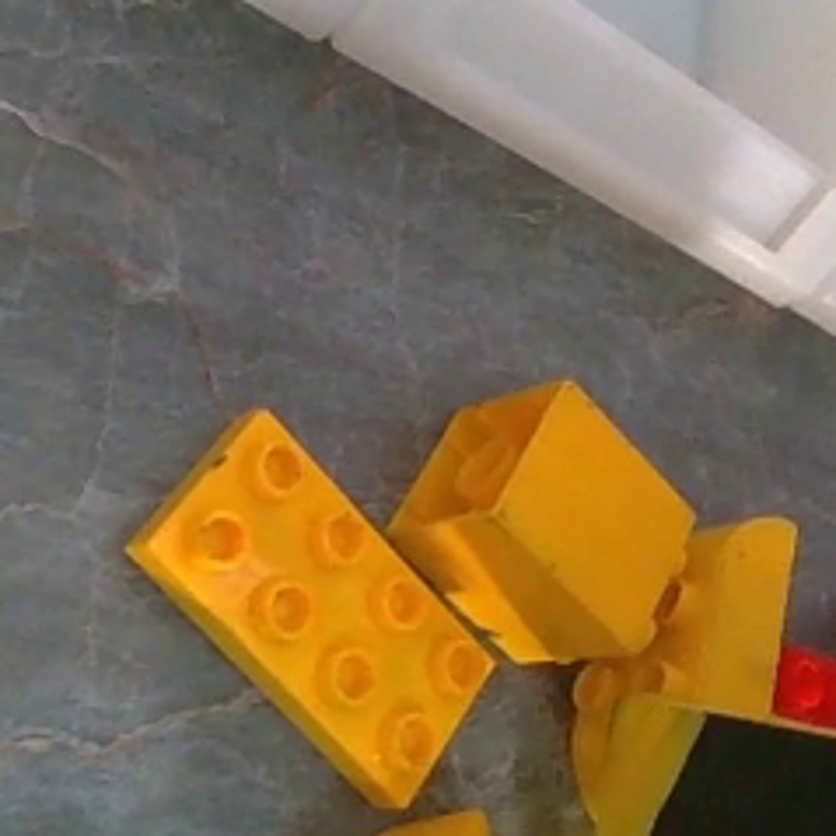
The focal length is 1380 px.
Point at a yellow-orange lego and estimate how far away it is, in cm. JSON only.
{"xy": [271, 557], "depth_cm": 22.3}
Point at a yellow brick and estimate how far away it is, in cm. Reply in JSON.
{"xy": [540, 522], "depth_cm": 23.1}
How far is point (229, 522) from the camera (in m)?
0.217
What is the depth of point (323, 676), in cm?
22.1
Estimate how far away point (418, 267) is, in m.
0.270
